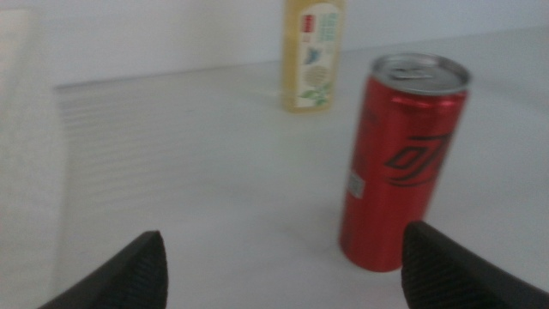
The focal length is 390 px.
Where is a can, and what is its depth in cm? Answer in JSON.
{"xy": [402, 160], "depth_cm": 22.3}
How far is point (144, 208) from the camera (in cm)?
34.2
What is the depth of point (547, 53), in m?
0.63
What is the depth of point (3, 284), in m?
0.19
